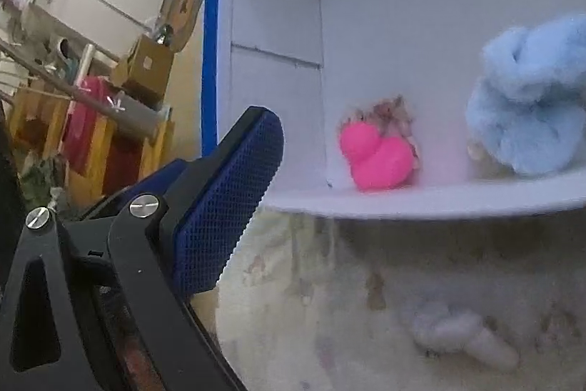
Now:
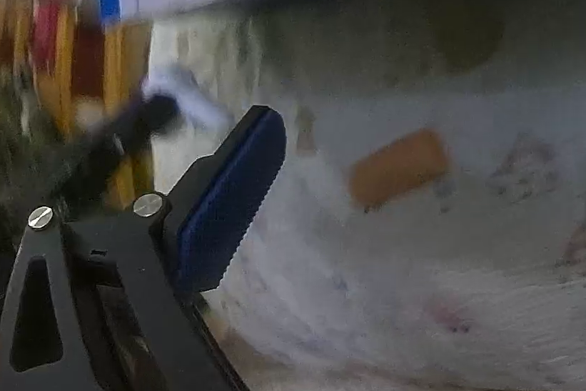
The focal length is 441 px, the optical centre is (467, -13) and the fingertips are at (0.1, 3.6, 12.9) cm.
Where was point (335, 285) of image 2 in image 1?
out of view
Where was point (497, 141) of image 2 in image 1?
[535, 308]
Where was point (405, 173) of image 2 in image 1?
[461, 330]
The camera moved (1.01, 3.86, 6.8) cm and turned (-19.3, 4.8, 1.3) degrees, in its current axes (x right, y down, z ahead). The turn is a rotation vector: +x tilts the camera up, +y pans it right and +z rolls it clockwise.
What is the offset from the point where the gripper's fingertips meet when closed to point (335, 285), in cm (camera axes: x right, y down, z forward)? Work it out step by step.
Match in image 1: out of view, so can't triangulate
Depth by eye ~ 19.8 cm
Right of the camera ~ -7.4 cm
Down from the camera ~ 16.7 cm
From the fingertips = (right, down, depth) - fingertips = (-7.4, 16.7, 19.8) - (0.1, 3.6, 12.9) = (-7.5, 13.1, 6.9) cm
Is that point where the fingertips would close? no
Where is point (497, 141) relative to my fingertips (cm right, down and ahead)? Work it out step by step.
Match in image 1: (535, 308)
Lens distortion: too large to triangulate
Depth by eye ~ 18.3 cm
Right of the camera ~ 1.3 cm
Down from the camera ~ 6.7 cm
From the fingertips = (right, down, depth) - fingertips = (1.3, 6.7, 18.3) - (0.1, 3.6, 12.9) = (1.2, 3.1, 5.4) cm
Is that point where the fingertips would close? no
